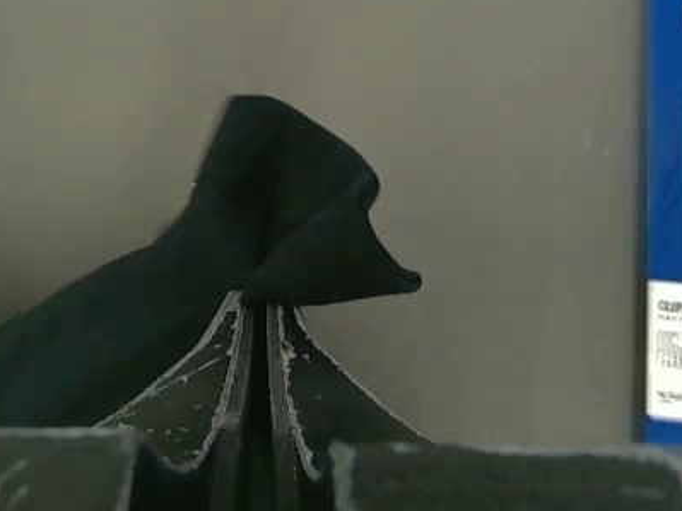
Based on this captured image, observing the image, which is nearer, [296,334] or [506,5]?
[296,334]

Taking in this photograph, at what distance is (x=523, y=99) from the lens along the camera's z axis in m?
0.389

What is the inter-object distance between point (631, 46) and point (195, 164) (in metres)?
0.261

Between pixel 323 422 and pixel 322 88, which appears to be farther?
pixel 322 88

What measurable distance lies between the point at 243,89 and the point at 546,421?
25.1cm

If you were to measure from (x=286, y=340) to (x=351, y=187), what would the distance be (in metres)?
0.047

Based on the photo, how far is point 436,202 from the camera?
38.3 cm

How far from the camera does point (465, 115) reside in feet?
1.275

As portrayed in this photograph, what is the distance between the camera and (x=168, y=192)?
39.0 centimetres

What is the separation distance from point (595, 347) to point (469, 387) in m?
0.070

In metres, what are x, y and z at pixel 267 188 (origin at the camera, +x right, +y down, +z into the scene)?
(-0.017, -0.016, 0.156)

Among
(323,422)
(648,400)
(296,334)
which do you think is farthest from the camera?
(648,400)

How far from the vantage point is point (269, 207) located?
0.510ft

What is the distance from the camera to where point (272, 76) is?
0.397 meters

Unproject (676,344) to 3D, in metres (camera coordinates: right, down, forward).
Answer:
(0.172, 0.045, 0.363)

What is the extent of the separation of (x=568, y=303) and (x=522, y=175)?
7.4 centimetres

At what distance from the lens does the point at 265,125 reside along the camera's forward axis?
0.157 m

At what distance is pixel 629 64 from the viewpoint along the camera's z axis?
390 mm

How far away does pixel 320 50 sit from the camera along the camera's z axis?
39.8cm

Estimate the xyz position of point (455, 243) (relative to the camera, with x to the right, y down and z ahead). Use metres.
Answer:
(0.063, -0.007, 0.380)

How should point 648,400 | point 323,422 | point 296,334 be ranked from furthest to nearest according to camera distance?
point 648,400 > point 296,334 > point 323,422

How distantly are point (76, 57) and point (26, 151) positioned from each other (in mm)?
67
